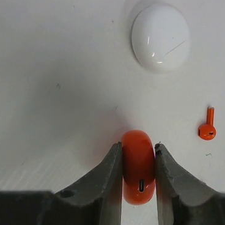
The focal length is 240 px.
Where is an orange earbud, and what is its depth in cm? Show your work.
Pixel: (207, 127)
Endpoints: (207, 109), (207, 140)
Apparent span = 140 - 109 = 31 px
Real span: about 3.1 cm
Distance from the camera = focal length * real span / apparent span = 240 * 3.1 / 31 = 24.0 cm
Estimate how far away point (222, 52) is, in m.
0.235
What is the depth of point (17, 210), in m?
0.033
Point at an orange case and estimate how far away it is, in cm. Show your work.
Pixel: (138, 178)
Endpoints: (137, 130), (140, 205)
Apparent span = sqrt((140 - 137)^2 + (205 - 130)^2) = 75 px
Real span: about 4.4 cm
Distance from the camera = focal length * real span / apparent span = 240 * 4.4 / 75 = 14.1 cm
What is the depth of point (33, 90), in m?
0.137
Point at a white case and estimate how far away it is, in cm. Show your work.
Pixel: (161, 38)
Endpoints: (158, 3), (162, 71)
Apparent span = sqrt((162 - 158)^2 + (71 - 3)^2) = 68 px
Real span: about 4.6 cm
Distance from the camera = focal length * real span / apparent span = 240 * 4.6 / 68 = 16.2 cm
